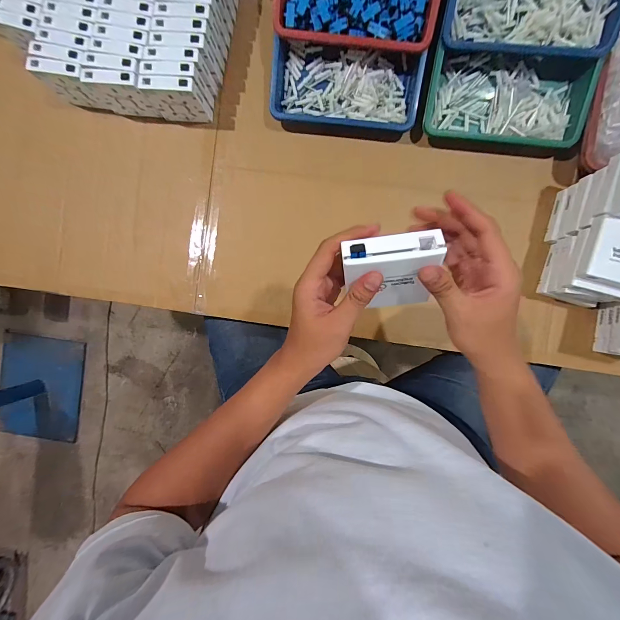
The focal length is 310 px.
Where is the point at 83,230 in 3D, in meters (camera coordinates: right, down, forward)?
(-0.422, -0.149, 0.573)

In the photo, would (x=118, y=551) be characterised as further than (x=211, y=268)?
No

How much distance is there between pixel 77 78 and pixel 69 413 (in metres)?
1.388

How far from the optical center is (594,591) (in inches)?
7.19

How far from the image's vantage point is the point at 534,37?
1.458ft

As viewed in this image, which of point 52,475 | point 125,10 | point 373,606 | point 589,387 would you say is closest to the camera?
point 373,606

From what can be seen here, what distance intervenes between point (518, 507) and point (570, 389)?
53.95 inches

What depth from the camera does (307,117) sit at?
1.726ft

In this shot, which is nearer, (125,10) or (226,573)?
(226,573)

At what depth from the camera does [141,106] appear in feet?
1.711

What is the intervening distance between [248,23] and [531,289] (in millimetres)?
671

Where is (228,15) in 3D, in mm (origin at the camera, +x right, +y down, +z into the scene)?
(-136, -491, 512)

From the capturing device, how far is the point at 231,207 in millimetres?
557

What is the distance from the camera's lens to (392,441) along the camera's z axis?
297 millimetres

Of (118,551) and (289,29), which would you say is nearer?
(118,551)

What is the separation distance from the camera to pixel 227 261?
567 millimetres

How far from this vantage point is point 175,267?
562 millimetres

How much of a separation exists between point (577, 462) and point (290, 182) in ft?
1.798

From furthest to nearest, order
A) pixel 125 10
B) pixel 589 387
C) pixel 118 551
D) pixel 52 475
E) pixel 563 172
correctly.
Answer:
pixel 52 475, pixel 589 387, pixel 563 172, pixel 125 10, pixel 118 551

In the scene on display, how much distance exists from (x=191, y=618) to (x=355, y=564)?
0.089 m

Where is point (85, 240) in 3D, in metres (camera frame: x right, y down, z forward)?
(-0.416, -0.129, 0.571)

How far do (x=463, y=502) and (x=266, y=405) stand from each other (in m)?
0.189

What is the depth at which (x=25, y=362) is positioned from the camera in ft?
4.331
